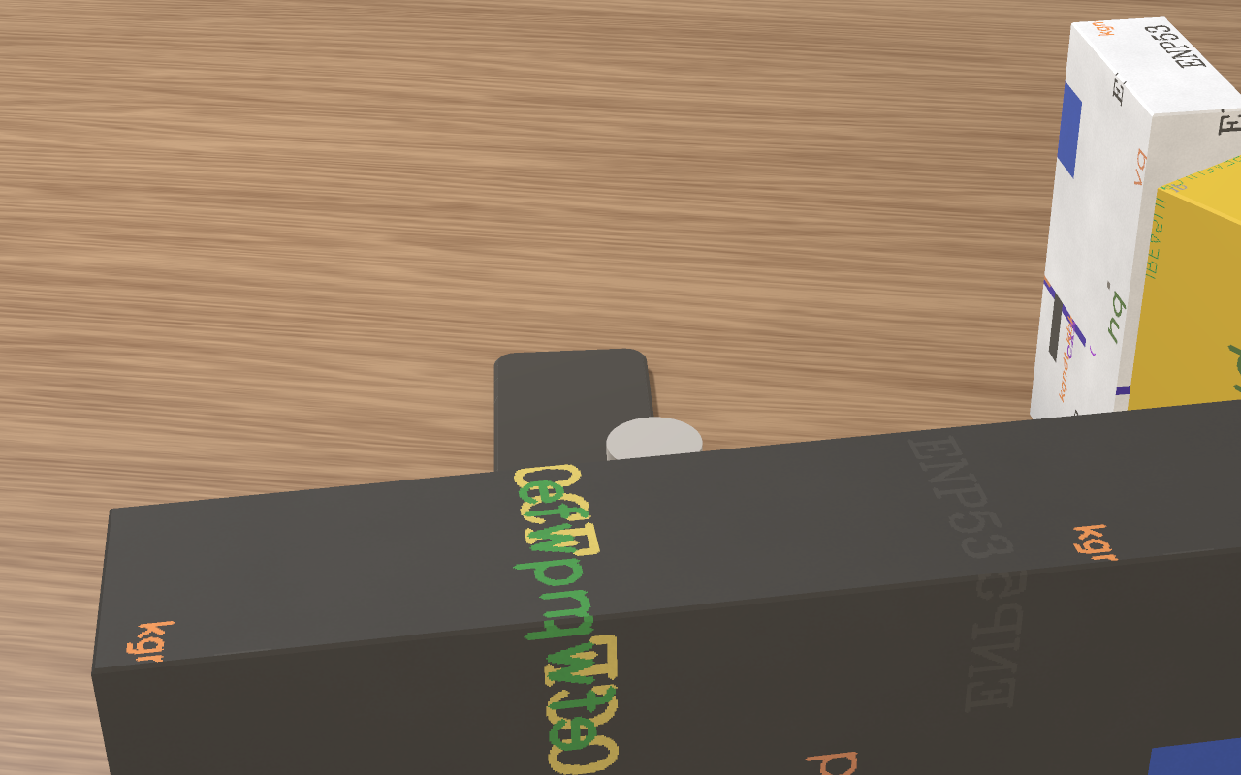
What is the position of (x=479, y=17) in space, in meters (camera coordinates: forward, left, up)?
(1.289, 0.090, 0.236)

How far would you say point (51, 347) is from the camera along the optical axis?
93.5cm

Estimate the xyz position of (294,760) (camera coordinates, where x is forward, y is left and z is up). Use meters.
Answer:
(0.419, 0.068, -0.078)

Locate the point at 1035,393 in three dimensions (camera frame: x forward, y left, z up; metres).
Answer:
(0.860, -0.177, -0.003)

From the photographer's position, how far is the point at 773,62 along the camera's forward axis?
121.8 centimetres

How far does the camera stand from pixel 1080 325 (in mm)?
795

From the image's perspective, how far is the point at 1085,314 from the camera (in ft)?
2.59

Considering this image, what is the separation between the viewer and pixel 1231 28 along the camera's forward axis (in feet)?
4.12

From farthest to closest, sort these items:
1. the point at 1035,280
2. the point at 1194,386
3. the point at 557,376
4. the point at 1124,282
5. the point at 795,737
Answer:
the point at 1035,280 > the point at 557,376 > the point at 1124,282 > the point at 1194,386 > the point at 795,737

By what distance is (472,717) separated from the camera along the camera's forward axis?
0.42 meters

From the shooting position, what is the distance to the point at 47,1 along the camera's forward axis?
1327 millimetres

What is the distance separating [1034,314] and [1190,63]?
0.735 ft

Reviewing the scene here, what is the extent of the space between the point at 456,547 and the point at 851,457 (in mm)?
94

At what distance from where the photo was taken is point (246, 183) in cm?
108.3

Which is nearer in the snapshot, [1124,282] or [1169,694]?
[1169,694]

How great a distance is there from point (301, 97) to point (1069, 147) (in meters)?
0.54

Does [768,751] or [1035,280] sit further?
[1035,280]

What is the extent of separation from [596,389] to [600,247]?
15.2 centimetres

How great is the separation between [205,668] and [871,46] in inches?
35.68

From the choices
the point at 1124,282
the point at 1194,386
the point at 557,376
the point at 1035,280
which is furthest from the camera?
the point at 1035,280

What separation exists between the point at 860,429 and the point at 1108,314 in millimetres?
138

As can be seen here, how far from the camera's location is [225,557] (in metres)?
0.43
